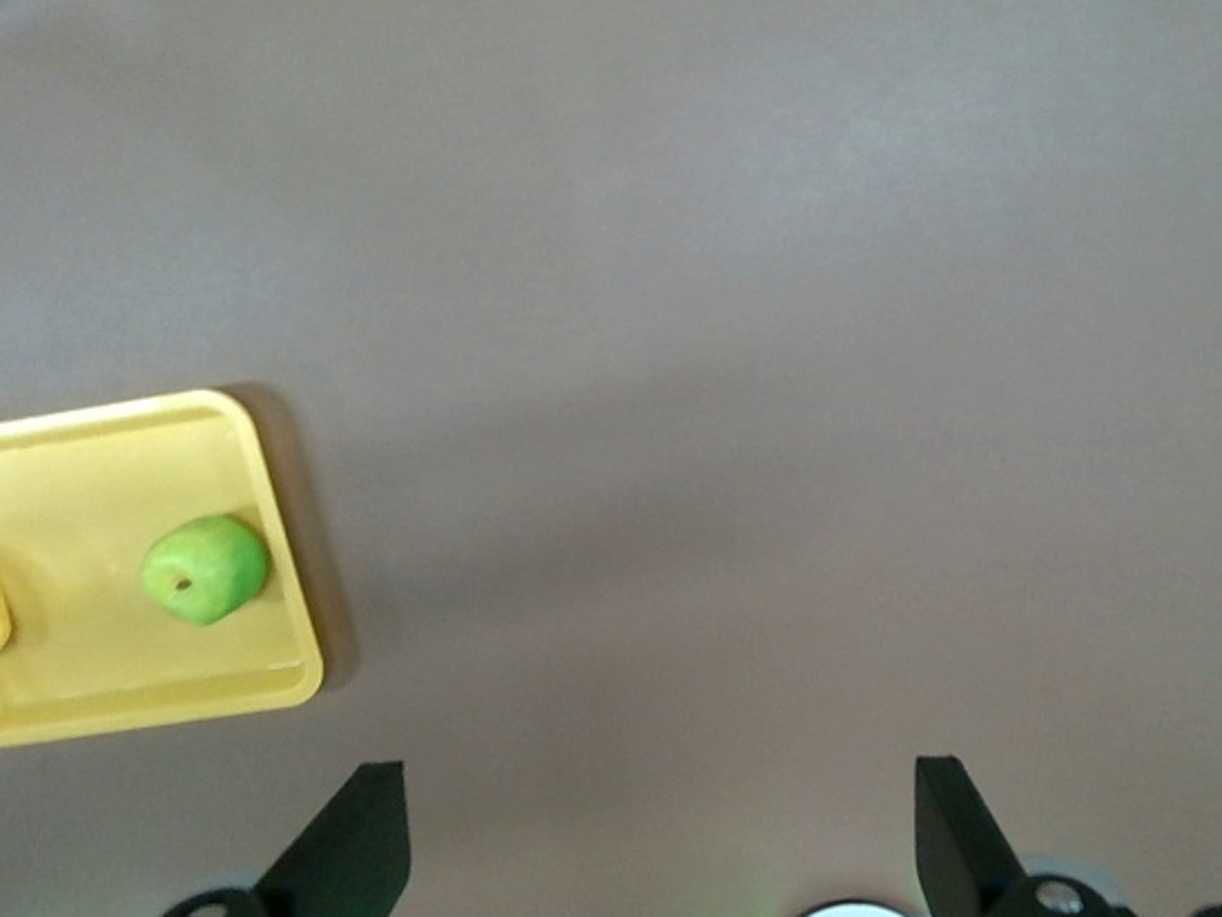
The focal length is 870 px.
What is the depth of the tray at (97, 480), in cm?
72.3
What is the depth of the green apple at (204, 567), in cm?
64.6
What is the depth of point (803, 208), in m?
0.620
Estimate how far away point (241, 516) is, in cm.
69.0
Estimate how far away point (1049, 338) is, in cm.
63.5
